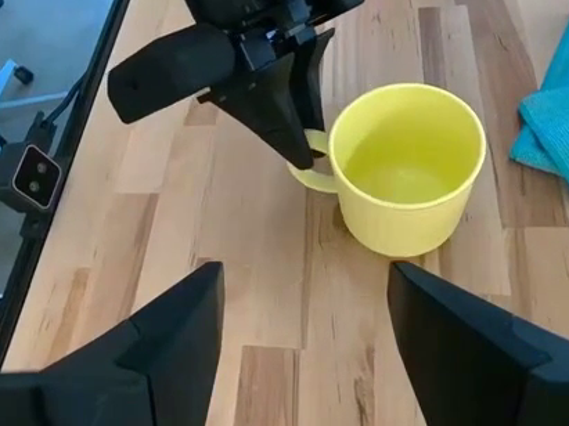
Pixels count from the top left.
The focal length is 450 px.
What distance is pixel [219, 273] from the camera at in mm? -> Approximately 101 mm.
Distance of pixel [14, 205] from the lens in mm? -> 360 mm or so.
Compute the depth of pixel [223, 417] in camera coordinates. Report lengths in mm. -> Approximately 293 mm.
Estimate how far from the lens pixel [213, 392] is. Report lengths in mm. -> Depth: 301 mm.
